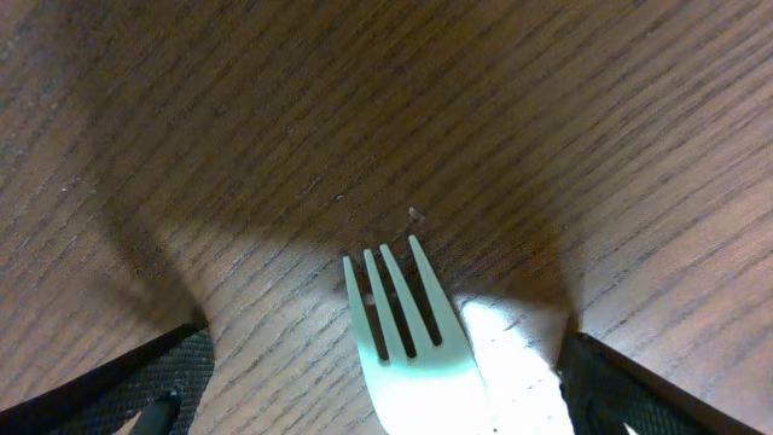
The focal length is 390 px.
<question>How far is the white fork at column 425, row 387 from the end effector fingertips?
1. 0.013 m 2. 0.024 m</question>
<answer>1</answer>
